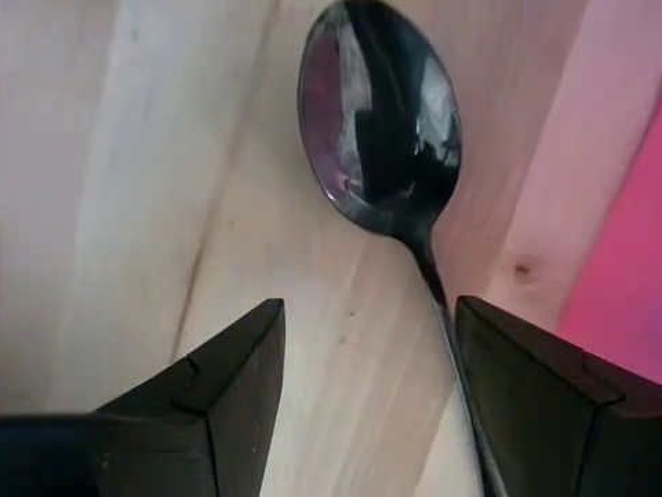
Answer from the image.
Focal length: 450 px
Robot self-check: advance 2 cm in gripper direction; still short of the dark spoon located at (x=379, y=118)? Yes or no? Yes.
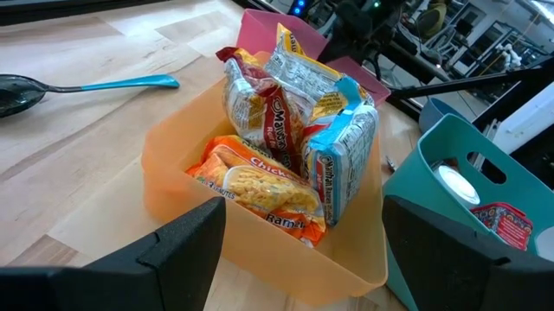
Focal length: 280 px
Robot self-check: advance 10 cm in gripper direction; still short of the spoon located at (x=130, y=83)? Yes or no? Yes.
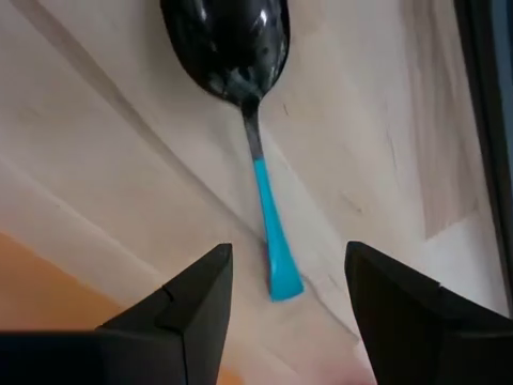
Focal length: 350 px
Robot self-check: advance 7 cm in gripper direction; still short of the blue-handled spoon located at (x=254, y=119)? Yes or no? No.
